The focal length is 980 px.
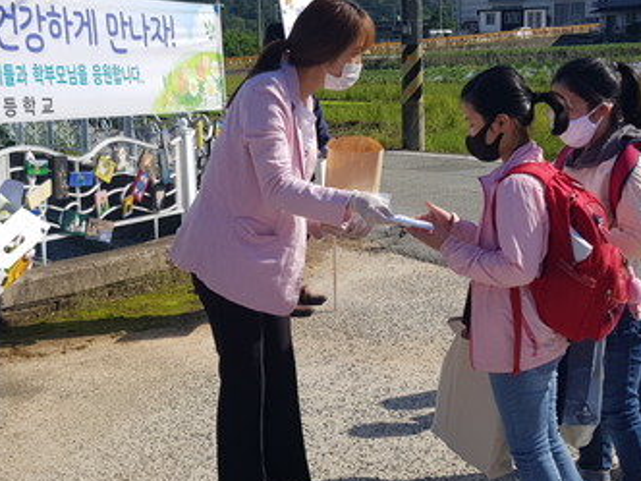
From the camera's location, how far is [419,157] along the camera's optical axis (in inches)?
577

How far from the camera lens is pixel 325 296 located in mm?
6348

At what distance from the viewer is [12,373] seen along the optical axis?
4.99 m

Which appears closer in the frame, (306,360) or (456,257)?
(456,257)

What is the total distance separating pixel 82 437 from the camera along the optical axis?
419 centimetres

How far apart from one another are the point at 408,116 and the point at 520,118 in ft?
43.0

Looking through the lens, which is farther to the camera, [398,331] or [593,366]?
[398,331]

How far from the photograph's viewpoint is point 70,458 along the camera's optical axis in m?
3.97

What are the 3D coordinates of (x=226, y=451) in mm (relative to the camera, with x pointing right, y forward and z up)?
(-319, 3312, -716)

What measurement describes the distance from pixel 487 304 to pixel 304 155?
30.1 inches

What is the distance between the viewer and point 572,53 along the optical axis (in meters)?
52.5

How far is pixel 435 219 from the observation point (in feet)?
9.50

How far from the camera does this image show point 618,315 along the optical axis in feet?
10.1

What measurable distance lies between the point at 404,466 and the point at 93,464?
125cm

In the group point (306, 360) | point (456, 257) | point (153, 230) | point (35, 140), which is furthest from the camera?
point (35, 140)

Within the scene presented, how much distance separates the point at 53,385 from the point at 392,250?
12.3 ft

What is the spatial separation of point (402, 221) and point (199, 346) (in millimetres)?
2860

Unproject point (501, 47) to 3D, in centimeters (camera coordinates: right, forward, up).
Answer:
(1180, 6539, 1270)

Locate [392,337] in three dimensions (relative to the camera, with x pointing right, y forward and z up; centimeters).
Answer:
(41, 572, -56)

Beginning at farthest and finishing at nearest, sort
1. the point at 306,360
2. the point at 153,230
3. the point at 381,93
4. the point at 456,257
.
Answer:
1. the point at 381,93
2. the point at 153,230
3. the point at 306,360
4. the point at 456,257

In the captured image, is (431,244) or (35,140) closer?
(431,244)

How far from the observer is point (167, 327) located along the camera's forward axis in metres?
5.82

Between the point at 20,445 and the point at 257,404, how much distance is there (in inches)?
54.8
